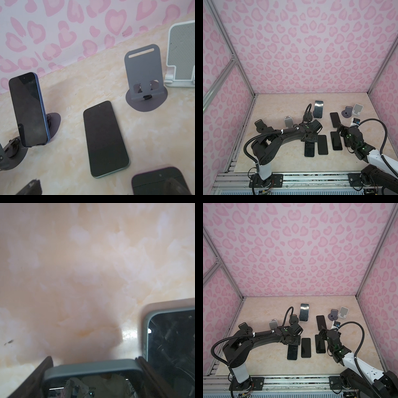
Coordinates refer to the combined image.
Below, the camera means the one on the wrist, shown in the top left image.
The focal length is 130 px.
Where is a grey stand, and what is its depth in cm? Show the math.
Location: (142, 77)
Edge pixels: (138, 48), (149, 111)
Size in the image = √((149 - 138)² + (111 - 48)²) = 64 px
Real size ≈ 11.4 cm
Distance from the camera = focal length × real size / size in the image = 130 × 11.4 / 64 = 23.2 cm
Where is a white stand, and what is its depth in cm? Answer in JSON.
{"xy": [190, 50], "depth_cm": 23.2}
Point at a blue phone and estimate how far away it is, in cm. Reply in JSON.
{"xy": [28, 110], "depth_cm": 28.2}
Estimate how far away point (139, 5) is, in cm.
41.7
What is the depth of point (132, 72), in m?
0.231
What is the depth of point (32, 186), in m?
0.086
